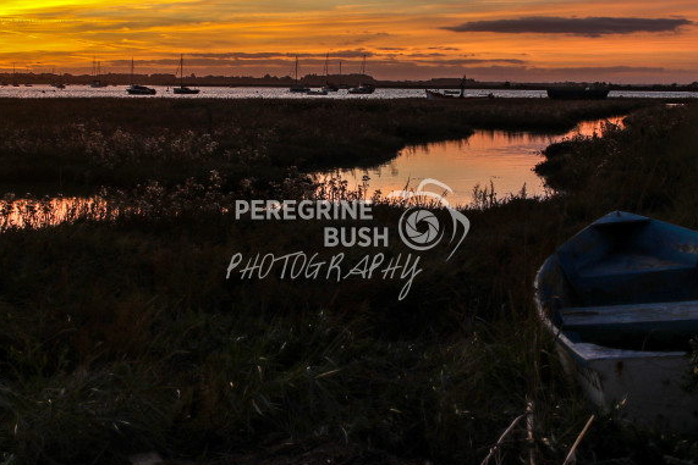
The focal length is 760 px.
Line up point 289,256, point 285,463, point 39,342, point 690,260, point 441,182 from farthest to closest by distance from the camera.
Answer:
point 441,182
point 289,256
point 690,260
point 39,342
point 285,463

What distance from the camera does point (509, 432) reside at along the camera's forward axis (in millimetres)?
3730

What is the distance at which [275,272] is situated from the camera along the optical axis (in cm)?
935

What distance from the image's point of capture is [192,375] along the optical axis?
5.76m

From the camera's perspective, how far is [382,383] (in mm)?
5983

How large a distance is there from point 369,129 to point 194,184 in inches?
942

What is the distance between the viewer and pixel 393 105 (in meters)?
59.6

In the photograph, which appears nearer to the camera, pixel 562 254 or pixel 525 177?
pixel 562 254

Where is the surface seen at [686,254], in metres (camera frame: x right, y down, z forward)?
(3.58, 0.23, 8.12)

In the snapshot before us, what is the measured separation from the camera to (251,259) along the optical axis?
31.3ft

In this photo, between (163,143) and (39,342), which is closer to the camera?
(39,342)

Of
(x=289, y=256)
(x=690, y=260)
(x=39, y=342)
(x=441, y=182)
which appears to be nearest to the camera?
(x=39, y=342)

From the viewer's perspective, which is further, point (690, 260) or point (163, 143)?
point (163, 143)

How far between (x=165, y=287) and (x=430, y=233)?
515 cm

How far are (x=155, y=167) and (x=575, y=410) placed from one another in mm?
19393

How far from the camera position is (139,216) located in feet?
40.5

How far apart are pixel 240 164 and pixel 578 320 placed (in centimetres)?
1809

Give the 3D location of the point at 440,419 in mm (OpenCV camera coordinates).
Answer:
(560, 1144, 4664)

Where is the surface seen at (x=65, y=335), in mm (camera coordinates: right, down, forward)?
(-2375, 860, 6387)

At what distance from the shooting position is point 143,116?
4222cm

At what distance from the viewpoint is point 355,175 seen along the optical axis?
80.4 feet

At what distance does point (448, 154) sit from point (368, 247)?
75.8 ft

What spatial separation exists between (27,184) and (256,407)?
745 inches
